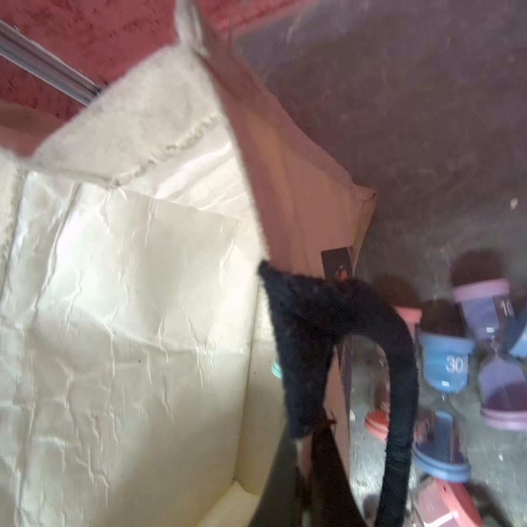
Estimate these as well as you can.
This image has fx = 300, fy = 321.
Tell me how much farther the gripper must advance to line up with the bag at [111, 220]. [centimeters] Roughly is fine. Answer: ~12 centimeters
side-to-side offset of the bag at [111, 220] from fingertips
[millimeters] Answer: left 129 millimeters
